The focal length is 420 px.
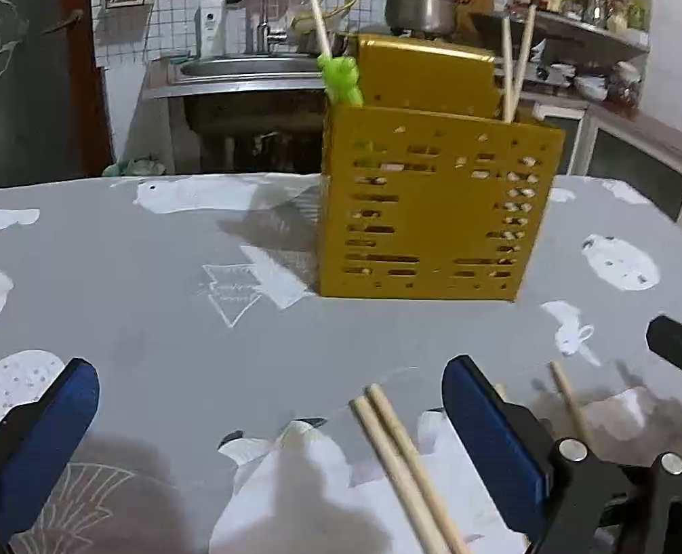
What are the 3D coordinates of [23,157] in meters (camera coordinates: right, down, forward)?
(-1.182, -0.440, 1.197)

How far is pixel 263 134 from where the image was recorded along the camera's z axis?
1.022 metres

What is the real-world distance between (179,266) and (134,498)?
0.570 ft

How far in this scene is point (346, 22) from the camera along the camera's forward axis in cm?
134.1

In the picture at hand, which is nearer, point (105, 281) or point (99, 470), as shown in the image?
point (99, 470)

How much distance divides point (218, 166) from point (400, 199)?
1205 millimetres

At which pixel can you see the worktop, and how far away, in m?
(133, 288), 0.258 m

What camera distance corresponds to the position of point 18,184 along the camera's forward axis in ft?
4.075

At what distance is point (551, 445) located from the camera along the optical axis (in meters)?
0.075

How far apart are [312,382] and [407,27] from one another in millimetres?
1247

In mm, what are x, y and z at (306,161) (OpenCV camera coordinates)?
(-110, -382, 1345)

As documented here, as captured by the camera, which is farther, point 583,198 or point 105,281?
point 583,198

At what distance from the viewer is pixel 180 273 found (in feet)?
0.910

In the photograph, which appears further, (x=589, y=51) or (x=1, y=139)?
(x=589, y=51)

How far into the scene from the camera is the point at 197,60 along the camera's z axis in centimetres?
113.9

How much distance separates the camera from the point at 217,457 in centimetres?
17.6

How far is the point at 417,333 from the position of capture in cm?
26.1

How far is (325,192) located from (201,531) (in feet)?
0.653
